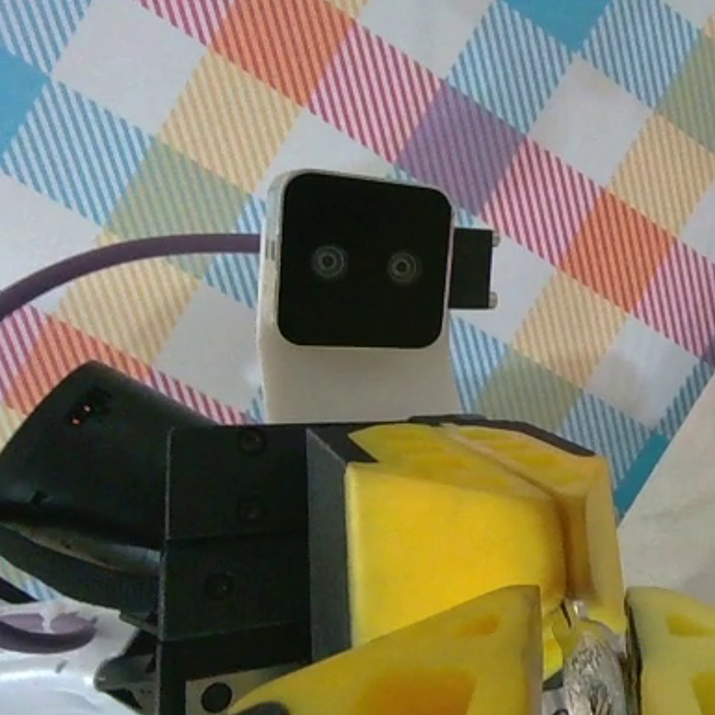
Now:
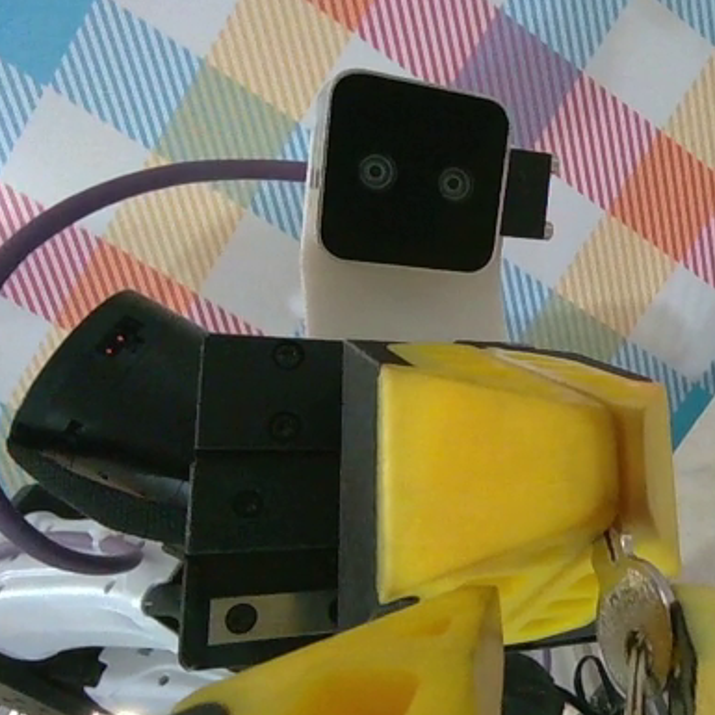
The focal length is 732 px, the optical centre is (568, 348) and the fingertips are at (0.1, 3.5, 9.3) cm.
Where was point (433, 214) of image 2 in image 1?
[383, 297]
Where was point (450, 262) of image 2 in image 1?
[401, 341]
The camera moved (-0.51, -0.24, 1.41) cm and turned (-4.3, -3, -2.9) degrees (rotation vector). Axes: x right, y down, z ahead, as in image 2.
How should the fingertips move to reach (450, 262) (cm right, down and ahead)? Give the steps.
Same point in image 1: (401, 341)
Lens distortion: too large to triangulate
Estimated depth ≈ 17.7 cm
Right of the camera = (x - centre x) · depth / focal length = (450 - 568) · 17.7 / 732 = -2.9 cm
Down from the camera = (y - centre y) · depth / focal length = (262 - 348) · 17.7 / 732 = -2.1 cm
From the fingertips = (right, down, depth) - fingertips = (-2.9, -2.1, 17.7) - (0.1, 3.5, 9.3) = (-3.0, -5.6, 8.4) cm
Between the fingers? no
